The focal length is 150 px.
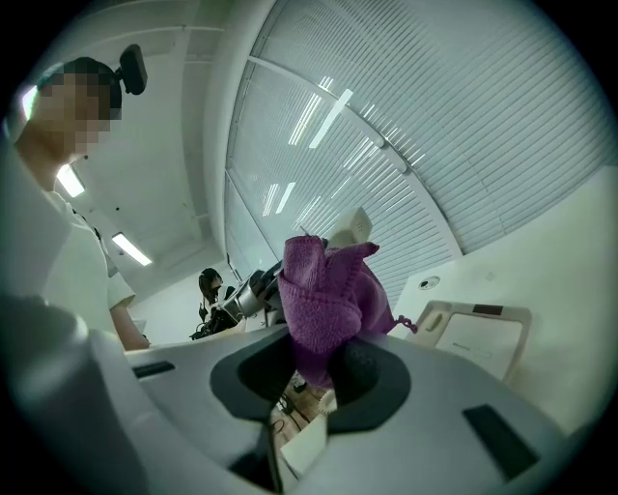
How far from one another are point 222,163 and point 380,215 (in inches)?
63.01

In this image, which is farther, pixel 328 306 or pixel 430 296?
pixel 430 296

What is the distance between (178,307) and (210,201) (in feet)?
8.935

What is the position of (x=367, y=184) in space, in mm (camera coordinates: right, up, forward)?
(217, 233, 492)

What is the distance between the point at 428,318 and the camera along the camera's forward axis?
250 mm

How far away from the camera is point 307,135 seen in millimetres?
562

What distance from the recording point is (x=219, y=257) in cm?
362.5

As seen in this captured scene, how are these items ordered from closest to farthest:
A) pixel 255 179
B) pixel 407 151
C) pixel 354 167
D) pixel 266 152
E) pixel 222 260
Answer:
pixel 407 151
pixel 354 167
pixel 266 152
pixel 255 179
pixel 222 260

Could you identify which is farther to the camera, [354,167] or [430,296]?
[354,167]

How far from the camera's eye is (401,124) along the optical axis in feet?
1.052

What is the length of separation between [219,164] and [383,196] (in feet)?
5.587

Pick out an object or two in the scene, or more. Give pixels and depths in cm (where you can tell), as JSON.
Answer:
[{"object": "cloth", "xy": [328, 289]}, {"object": "tabletop", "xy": [560, 281]}, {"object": "round fitting", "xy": [429, 281], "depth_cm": 36.2}]

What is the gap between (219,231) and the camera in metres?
2.659

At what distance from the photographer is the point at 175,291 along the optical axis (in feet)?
9.062

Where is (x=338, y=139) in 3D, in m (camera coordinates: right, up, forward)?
(0.115, 0.416, 0.482)

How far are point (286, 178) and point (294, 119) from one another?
1.023 ft

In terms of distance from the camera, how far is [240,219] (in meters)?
1.537

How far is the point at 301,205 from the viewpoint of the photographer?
30.62 inches
